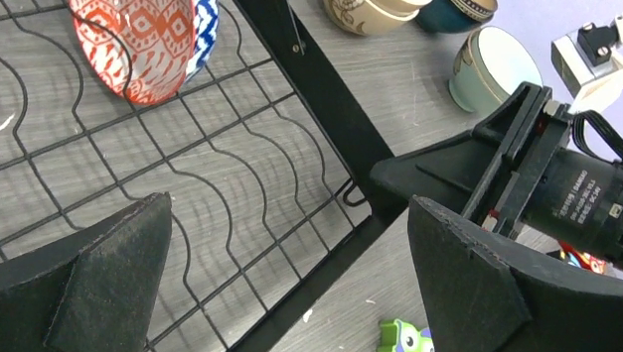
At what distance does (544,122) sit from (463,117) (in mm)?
312

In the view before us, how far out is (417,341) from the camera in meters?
0.353

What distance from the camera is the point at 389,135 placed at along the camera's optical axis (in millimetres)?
460

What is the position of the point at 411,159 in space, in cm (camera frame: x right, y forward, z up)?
(6.9, 29.9, 1.2)

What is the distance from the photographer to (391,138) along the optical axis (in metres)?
0.461

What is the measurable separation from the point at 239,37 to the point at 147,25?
0.401ft

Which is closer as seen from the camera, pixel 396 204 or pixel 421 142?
pixel 396 204

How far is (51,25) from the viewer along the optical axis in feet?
0.941

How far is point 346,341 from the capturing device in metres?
0.337

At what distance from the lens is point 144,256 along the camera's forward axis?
122mm

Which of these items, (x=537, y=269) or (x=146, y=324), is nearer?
(x=537, y=269)

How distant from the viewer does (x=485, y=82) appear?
493mm

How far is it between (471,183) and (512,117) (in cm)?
4.8

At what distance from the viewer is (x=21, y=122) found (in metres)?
0.244

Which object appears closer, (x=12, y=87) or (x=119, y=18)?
(x=12, y=87)

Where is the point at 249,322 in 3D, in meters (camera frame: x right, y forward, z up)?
(-0.043, 0.298, -0.101)

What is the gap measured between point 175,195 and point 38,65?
12.5 centimetres
